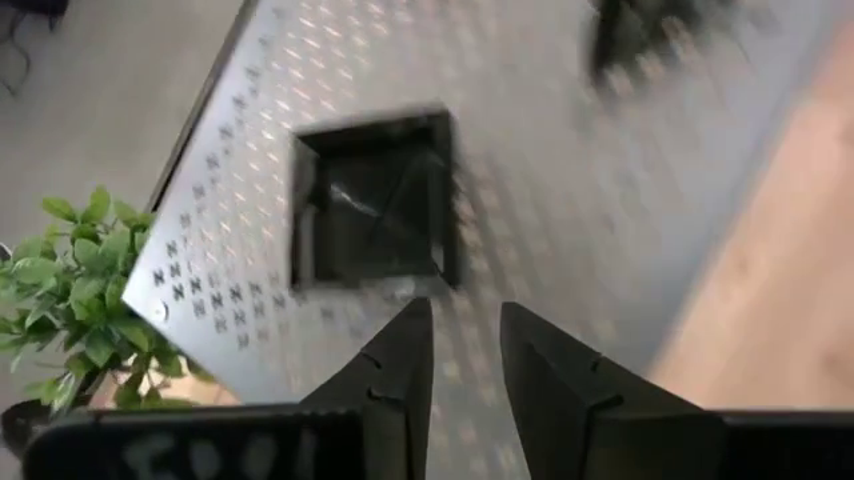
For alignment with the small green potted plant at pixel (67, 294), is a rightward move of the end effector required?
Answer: Nope.
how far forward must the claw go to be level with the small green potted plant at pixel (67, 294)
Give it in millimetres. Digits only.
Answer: 152
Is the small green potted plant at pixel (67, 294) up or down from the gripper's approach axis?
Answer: down
